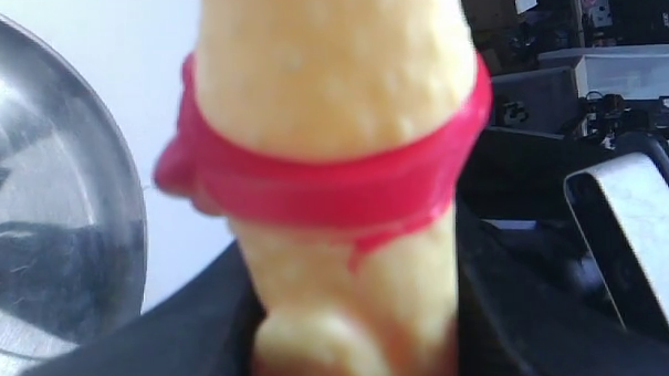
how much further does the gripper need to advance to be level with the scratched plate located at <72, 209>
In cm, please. 17.1 centimeters forward.
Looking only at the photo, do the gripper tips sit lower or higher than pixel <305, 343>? The gripper tips are higher in the photo.
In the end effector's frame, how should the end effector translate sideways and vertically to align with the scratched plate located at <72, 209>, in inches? You'd move 6.3 inches left and 3.3 inches down.
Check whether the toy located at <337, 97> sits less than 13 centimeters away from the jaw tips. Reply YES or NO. YES.
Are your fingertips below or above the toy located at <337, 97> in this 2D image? The fingertips appear below the toy located at <337, 97> in the 2D image.
